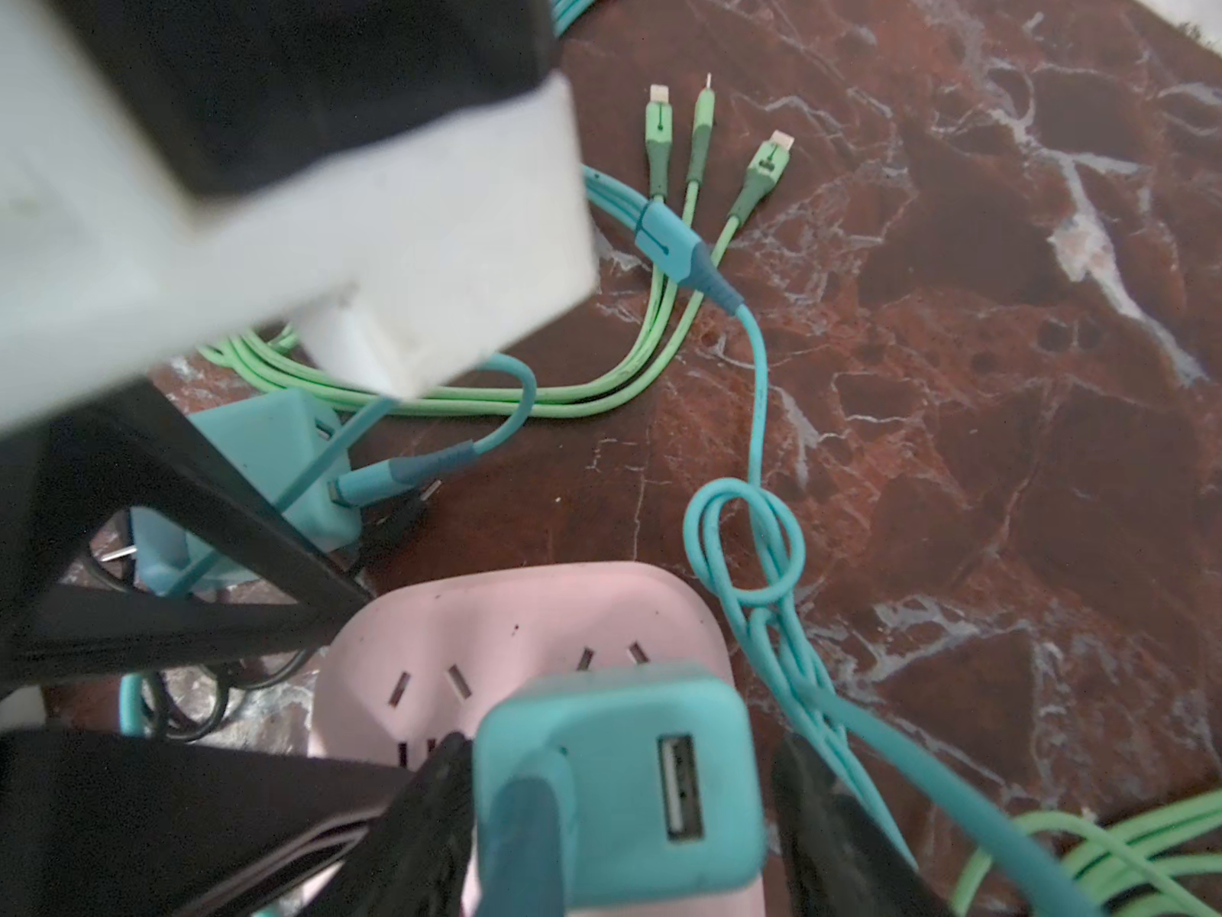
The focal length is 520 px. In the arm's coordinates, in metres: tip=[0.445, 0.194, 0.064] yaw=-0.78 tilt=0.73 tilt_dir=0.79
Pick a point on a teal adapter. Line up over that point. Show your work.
Teal adapter: at (632, 743)
Spot straight below the gripper: (610, 755)
Offset right in the image ~ 0.003 m
Offset up in the image ~ 0.007 m
Image right, in the arm's axes = (cos(yaw), sin(yaw)) = (cos(-0.78), sin(-0.78)) = (0.711, -0.703)
Image up, in the arm's axes = (-sin(yaw), cos(yaw)) = (0.703, 0.711)
Move = offset right * image right + offset up * image up = 0.003 * (0.711, -0.703) + 0.007 * (0.703, 0.711) = (0.007, 0.003) m
New position = tip + move = (0.445, 0.194) + (0.007, 0.003) = (0.452, 0.197) m
Length of the move = sqrt(0.007**2 + 0.003**2) = 0.008 m
Lined up before moving (within 0.02 m)? 0.008 < 0.02, so yes
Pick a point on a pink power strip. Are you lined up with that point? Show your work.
Pink power strip: at (444, 644)
Spot straight below the gripper: (610, 755)
Offset right in the image ~ -0.039 m
Offset up in the image ~ 0.016 m
Image right, in the arm's axes = (cos(yaw), sin(yaw)) = (cos(-0.78), sin(-0.78)) = (0.711, -0.703)
Image up, in the arm's axes = (-sin(yaw), cos(yaw)) = (0.703, 0.711)
Move = offset right * image right + offset up * image up = -0.039 * (0.711, -0.703) + 0.016 * (0.703, 0.711) = (-0.016, 0.039) m
New position = tip + move = (0.445, 0.194) + (-0.016, 0.039) = (0.429, 0.233) m
Length of the move = sqrt((-0.016)**2 + 0.039**2) = 0.042 m
Lined up (within 0.02 m)? 0.042 >= 0.02, so no
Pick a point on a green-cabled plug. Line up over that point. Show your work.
Green-cabled plug: at (765, 170)
Spot straight below the gripper: (610, 755)
Offset right in the image ~ 0.052 m
Offset up in the image ~ 0.158 m
Image right, in the arm's axes = (cos(yaw), sin(yaw)) = (cos(-0.78), sin(-0.78)) = (0.711, -0.703)
Image up, in the arm's axes = (-sin(yaw), cos(yaw)) = (0.703, 0.711)
Move = offset right * image right + offset up * image up = 0.052 * (0.711, -0.703) + 0.158 * (0.703, 0.711) = (0.148, 0.076) m
New position = tip + move = (0.445, 0.194) + (0.148, 0.076) = (0.593, 0.270) m
Length of the move = sqrt(0.148**2 + 0.076**2) = 0.166 m
Lined up before moving (within 0.02 m)? 0.166 >= 0.02, so no
